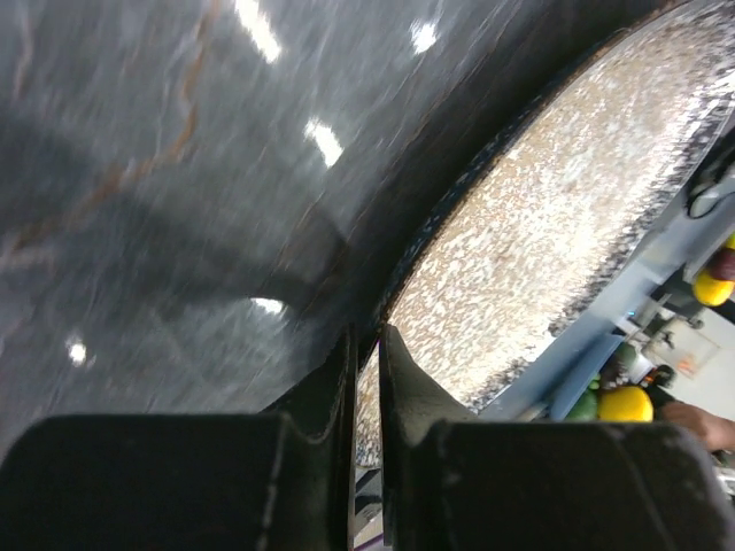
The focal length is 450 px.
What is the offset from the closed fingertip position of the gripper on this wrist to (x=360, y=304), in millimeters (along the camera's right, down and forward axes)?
(-3, -8, 18)

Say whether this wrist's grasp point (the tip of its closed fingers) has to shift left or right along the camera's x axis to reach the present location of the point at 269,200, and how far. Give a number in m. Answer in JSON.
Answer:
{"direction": "left", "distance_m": 0.023}

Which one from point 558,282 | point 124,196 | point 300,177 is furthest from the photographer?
point 558,282

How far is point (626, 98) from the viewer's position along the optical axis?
182 mm

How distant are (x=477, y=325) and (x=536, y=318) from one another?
8.1 cm

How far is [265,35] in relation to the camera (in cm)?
8.1

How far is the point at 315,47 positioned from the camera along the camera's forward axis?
0.292 feet

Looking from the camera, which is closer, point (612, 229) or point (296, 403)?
point (296, 403)

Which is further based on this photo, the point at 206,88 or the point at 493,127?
the point at 493,127

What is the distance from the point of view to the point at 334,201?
0.400 ft

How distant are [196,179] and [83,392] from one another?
0.06m

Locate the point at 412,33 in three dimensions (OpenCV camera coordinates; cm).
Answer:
(0.9, -5.6, 10.3)

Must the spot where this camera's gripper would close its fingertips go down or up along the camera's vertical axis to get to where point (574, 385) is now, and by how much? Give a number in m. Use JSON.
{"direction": "down", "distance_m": 0.146}

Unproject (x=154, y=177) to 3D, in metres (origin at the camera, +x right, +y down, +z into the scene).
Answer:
(-0.041, -0.019, 0.084)

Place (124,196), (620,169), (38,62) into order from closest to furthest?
(38,62), (124,196), (620,169)

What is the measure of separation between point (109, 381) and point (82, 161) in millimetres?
60

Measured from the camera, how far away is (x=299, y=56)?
88 mm

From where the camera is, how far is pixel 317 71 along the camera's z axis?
93mm

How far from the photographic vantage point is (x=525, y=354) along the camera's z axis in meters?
0.32

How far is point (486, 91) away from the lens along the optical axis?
0.13 m

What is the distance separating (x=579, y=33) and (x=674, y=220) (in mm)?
461

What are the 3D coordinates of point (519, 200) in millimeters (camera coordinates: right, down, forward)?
(59, -31, 181)

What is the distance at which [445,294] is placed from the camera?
0.617 feet

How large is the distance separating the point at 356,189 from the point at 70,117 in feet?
0.23

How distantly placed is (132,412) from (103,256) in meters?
0.06

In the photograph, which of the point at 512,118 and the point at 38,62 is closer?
the point at 38,62

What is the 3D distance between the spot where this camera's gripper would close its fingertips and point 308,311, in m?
0.02
